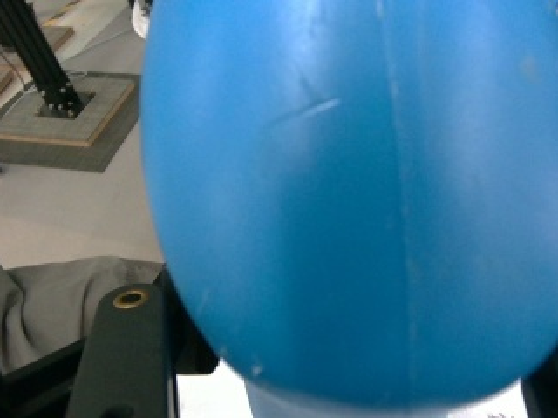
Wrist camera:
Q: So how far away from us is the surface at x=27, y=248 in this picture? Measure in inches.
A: 44.0 in.
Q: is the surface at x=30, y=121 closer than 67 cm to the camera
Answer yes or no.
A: No.
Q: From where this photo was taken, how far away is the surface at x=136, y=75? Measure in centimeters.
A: 164.6 cm.
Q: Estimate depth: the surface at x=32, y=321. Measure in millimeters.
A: 355 mm.
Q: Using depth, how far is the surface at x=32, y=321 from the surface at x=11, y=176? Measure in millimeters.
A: 1189 mm.
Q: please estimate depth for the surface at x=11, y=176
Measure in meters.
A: 1.309 m.
